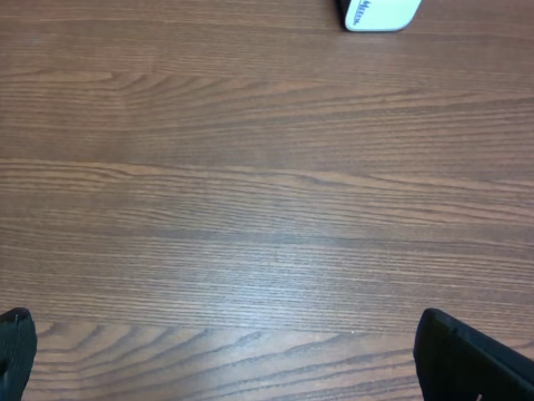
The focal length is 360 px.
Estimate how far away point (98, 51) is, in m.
0.44
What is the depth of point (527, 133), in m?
0.42
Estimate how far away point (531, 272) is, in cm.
35.1
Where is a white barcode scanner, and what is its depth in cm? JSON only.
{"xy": [372, 16], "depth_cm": 45.1}
